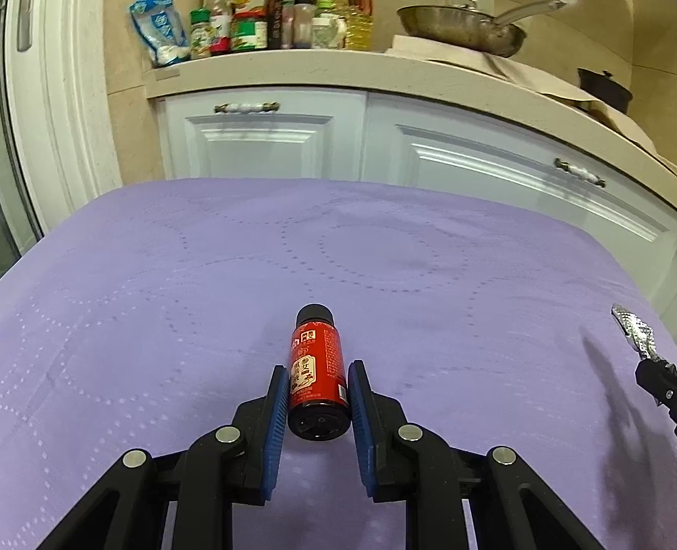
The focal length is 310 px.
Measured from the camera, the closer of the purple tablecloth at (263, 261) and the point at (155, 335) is the point at (155, 335).
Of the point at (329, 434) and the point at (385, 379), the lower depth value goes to the point at (329, 434).
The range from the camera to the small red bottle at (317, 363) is 117mm.
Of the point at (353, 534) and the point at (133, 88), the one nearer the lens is the point at (353, 534).
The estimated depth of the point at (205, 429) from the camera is 129mm.
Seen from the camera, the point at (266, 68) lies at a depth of 422mm.
